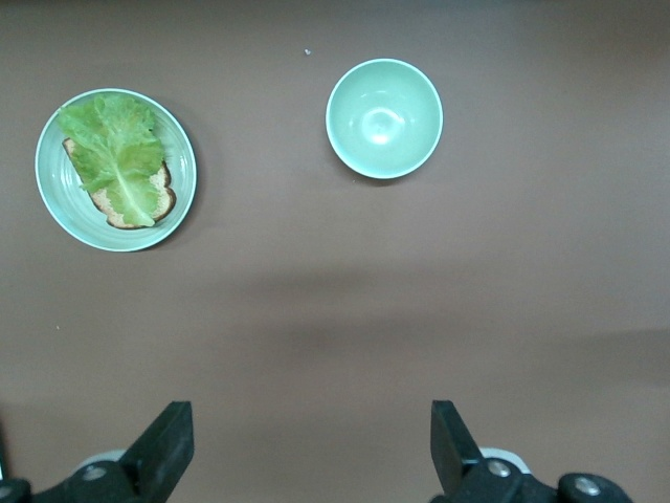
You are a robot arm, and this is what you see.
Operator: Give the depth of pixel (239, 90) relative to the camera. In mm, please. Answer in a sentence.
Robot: As far as I can tell, pixel (239, 90) is 514 mm from the camera.
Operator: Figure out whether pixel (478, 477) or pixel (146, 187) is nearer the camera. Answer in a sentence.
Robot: Checking pixel (146, 187) against pixel (478, 477), the one with less depth is pixel (478, 477).
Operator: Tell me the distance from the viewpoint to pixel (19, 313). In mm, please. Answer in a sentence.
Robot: The camera is separated from pixel (19, 313) by 547 mm.
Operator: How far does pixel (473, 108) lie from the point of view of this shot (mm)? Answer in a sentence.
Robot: In this image, the depth of pixel (473, 108) is roughly 518 mm.
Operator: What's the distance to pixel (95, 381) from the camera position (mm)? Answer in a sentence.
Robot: Pixel (95, 381) sits 559 mm from the camera.
